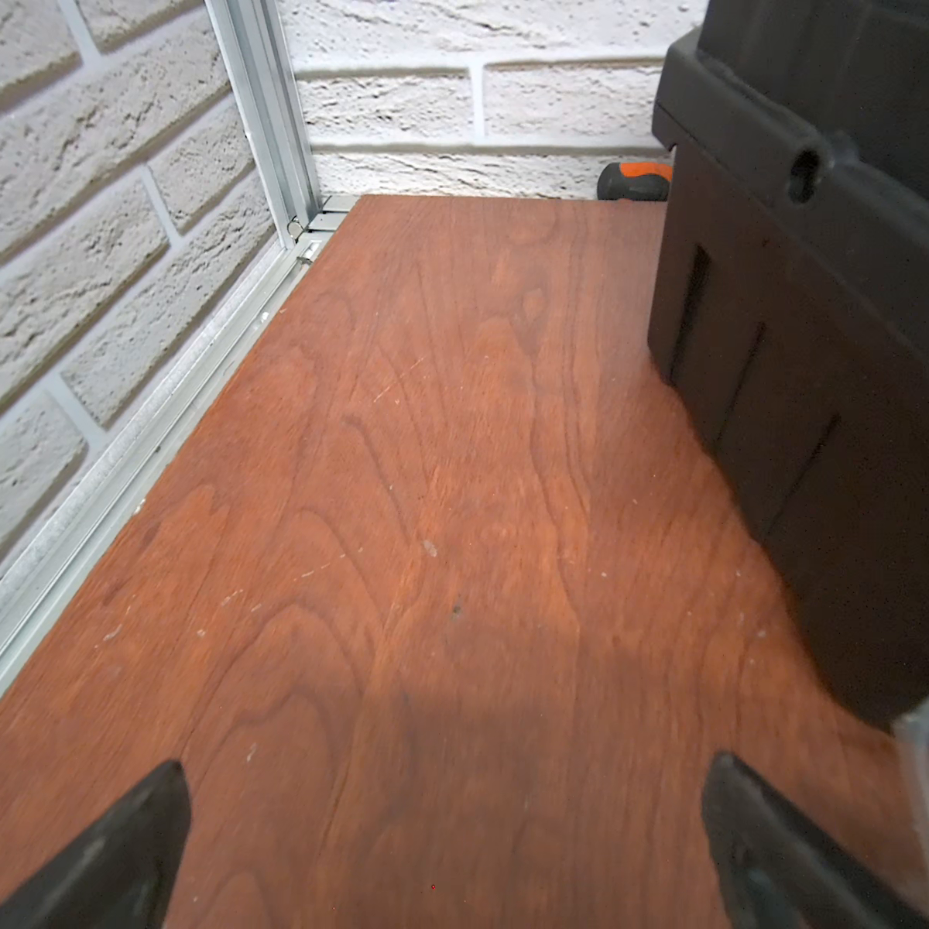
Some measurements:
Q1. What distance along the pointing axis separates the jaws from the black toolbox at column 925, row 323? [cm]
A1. 3.6 centimeters

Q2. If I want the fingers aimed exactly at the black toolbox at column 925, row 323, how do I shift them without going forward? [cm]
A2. Right 8.8 centimeters and up 6.7 centimeters

